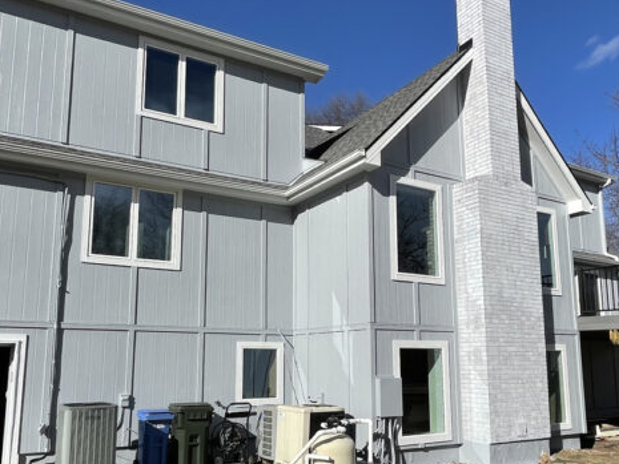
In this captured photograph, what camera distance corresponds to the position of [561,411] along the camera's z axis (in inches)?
447

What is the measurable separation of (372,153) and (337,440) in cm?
479

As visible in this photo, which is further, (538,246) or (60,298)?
(538,246)

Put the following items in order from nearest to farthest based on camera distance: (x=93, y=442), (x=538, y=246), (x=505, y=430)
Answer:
(x=93, y=442) → (x=505, y=430) → (x=538, y=246)

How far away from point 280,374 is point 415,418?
9.06 feet

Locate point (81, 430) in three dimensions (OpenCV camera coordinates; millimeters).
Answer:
(-3402, 2968, 7629)

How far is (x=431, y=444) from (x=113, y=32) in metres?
9.68

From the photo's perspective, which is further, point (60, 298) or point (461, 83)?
point (461, 83)

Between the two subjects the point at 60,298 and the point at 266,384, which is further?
the point at 266,384

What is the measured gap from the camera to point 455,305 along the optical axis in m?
10.3

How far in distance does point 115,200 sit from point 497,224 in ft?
23.7

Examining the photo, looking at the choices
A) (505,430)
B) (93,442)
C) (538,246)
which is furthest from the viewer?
(538,246)

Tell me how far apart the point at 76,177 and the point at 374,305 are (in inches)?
223

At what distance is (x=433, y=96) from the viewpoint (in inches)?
421

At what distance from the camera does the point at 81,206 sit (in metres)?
9.24

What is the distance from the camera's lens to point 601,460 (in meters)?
10.2

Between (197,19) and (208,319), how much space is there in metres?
6.01

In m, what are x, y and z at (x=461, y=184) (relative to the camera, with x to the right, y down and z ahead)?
(3.05, -0.93, 10.91)

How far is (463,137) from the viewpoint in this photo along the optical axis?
451 inches

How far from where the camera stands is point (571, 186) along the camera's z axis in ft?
41.6

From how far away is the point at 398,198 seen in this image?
10260 millimetres

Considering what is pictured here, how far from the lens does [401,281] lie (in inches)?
383

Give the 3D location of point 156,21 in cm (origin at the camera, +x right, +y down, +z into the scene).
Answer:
(-295, -400, 1053)
